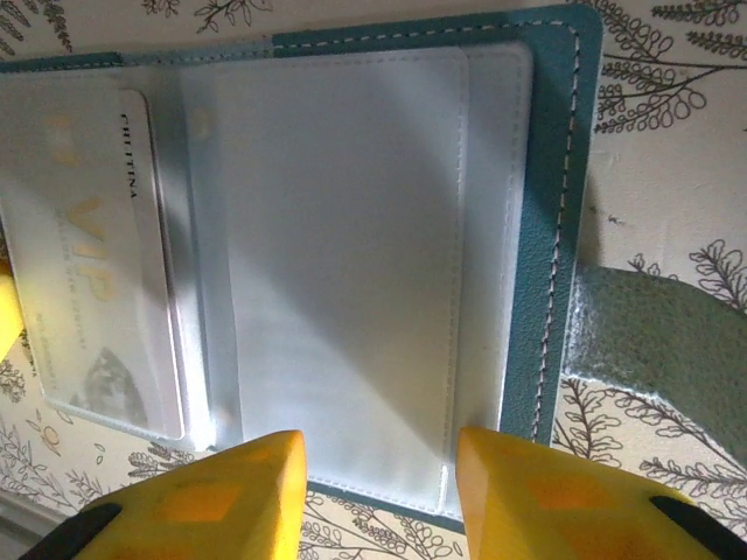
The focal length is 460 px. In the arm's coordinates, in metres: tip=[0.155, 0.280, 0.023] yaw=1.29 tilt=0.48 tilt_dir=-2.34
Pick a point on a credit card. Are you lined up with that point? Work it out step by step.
Credit card: pixel (95, 303)
Spot straight below the gripper: (392, 440)
Error right in the image ≈ -0.081 m
Error up in the image ≈ 0.025 m
Image right, in the arm's axes = (cos(yaw), sin(yaw)) = (cos(1.29), sin(1.29)) = (0.277, 0.961)
Image up, in the arm's axes = (-sin(yaw), cos(yaw)) = (-0.961, 0.277)
Move = error right · image right + error up · image up = -0.081 · (0.277, 0.961) + 0.025 · (-0.961, 0.277) = (-0.046, -0.071) m
New position = tip + move = (0.155, 0.280) + (-0.046, -0.071) = (0.109, 0.209) m
Distance to move = √((-0.046)² + (-0.071)²) = 0.085 m
Lined up (within 0.02 m)? 0.085 ≥ 0.02, so no
